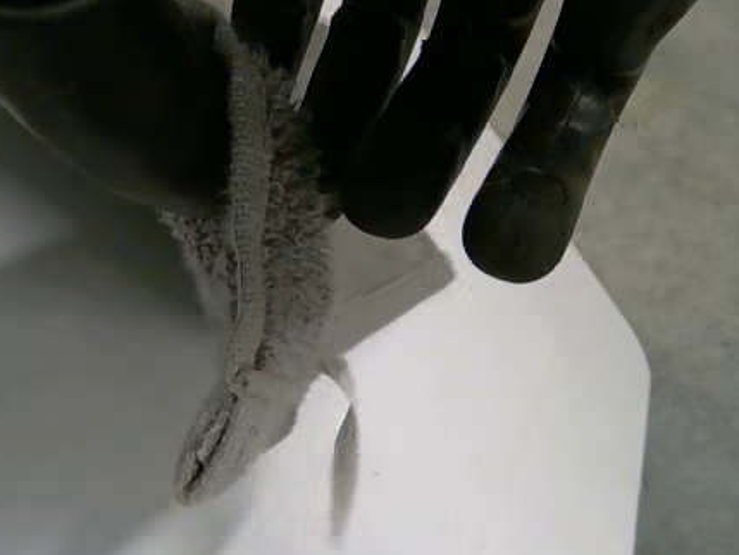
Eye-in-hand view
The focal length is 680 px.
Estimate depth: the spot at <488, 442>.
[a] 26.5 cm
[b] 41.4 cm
b

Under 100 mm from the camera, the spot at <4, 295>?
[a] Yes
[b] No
b

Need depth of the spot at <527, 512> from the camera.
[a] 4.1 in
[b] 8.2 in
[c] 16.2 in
c

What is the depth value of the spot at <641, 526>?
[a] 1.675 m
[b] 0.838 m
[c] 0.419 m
b

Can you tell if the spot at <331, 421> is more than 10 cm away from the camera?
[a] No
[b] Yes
b

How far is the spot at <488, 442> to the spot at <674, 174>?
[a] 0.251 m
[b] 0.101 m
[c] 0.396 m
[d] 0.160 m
c

